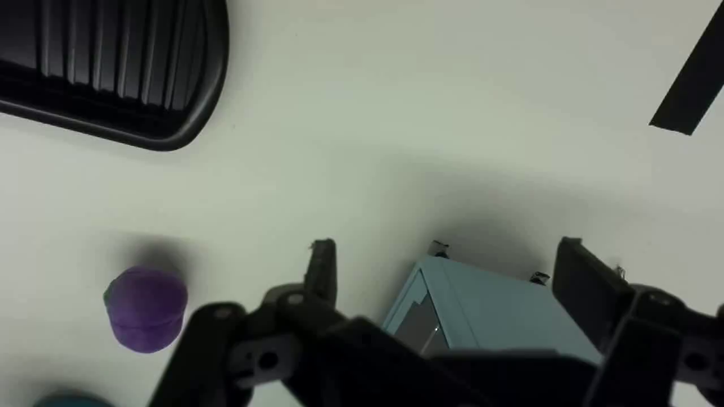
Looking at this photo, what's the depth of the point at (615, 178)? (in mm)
417
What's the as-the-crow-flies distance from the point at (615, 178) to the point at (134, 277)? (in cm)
46.6
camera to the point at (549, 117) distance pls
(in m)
0.375
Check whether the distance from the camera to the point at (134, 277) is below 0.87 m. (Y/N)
Y
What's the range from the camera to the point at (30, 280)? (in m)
0.397
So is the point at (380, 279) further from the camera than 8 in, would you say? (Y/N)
Y
